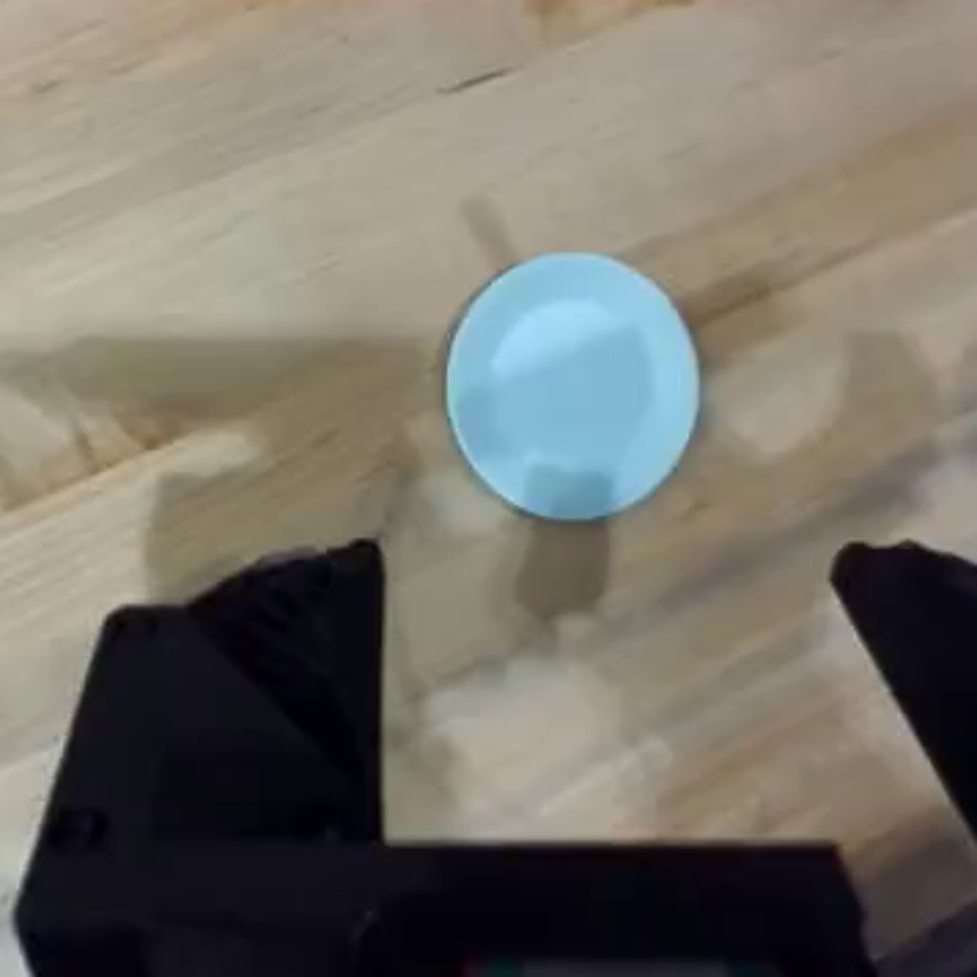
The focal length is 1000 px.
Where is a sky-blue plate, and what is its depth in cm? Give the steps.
Location: (574, 382)
Endpoints: (572, 253), (572, 520)
Size in pixels = 520 - 253 = 267 px
True size: about 11.4 cm
Distance = focal length * true size / size in pixels = 1000 * 11.4 / 267 = 42.7 cm
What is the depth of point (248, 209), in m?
0.408
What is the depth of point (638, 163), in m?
0.441
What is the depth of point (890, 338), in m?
0.468
